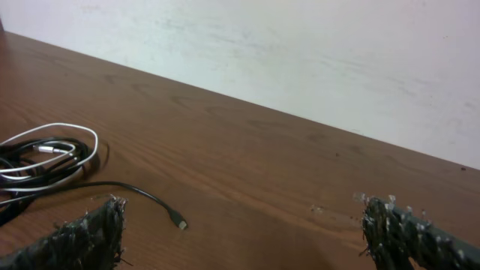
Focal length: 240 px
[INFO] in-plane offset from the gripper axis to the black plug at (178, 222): 71 millimetres left and 143 millimetres down
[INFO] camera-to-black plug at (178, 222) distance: 287 millimetres
